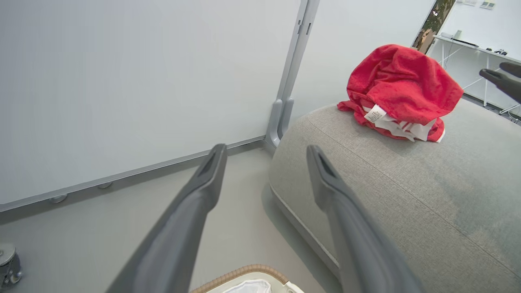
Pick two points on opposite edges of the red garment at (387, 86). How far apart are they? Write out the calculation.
Actual size ≈ 17.7 cm
Edges: (354, 69), (443, 115)
Apparent size = √((443 - 354)² + (115 - 69)²) = 100 px
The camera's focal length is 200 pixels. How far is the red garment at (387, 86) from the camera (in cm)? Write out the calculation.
Depth = focal length × actual size / apparent size = 200 × 17.7 / 100 = 35.4 cm
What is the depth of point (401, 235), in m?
0.299
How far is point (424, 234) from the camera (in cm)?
28.2
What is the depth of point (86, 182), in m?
0.481
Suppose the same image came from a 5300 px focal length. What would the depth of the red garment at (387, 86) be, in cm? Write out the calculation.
Depth = focal length × actual size / apparent size = 5300 × 17.7 / 100 = 938.1 cm
